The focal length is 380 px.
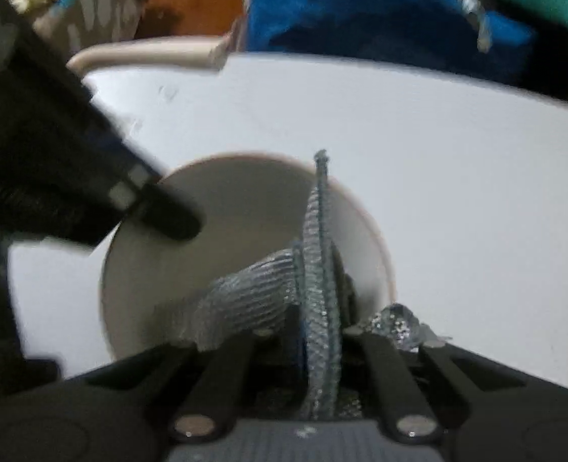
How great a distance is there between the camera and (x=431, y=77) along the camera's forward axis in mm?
284

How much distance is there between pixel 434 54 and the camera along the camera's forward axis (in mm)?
370

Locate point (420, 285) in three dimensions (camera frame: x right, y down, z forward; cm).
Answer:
(8.2, 3.3, 21.5)

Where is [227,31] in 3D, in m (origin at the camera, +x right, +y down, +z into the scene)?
(-0.225, -0.754, 1.276)

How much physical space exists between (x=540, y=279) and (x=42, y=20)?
34.72 inches

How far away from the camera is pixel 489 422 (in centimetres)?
5.1

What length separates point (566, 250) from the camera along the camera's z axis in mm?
239

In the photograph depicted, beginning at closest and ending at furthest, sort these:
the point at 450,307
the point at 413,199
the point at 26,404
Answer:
the point at 26,404 < the point at 450,307 < the point at 413,199

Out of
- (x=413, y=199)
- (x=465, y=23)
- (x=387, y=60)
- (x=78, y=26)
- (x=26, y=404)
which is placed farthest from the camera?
(x=78, y=26)

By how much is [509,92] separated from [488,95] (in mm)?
34

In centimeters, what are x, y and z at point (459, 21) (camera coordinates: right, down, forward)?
(18.1, -22.0, 31.8)

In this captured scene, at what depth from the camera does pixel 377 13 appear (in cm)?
34.3

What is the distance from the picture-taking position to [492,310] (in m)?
0.214

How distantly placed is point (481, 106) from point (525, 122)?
52 millimetres

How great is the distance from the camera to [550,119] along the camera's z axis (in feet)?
0.962

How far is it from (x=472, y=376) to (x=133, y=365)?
0.248ft

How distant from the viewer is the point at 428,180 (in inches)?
9.59

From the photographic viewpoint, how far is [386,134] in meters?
0.254

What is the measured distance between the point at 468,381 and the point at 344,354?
1.28 inches

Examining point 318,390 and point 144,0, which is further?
point 144,0

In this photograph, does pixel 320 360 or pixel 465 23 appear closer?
pixel 320 360

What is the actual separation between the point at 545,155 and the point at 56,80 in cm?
35.5

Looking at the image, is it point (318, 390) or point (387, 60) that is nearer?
point (318, 390)
